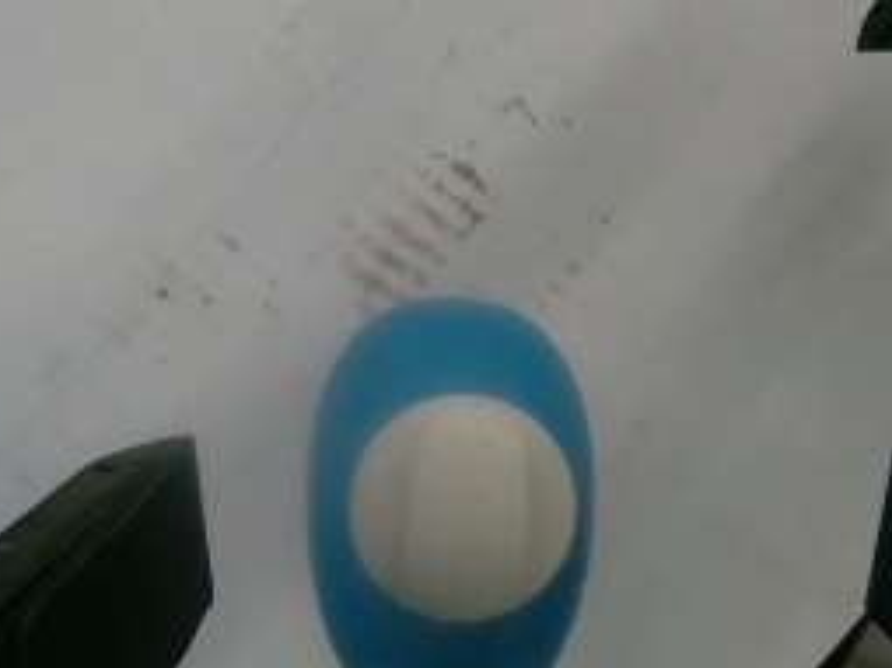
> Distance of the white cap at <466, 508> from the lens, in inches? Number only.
4.0
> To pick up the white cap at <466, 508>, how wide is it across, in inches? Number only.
1.3
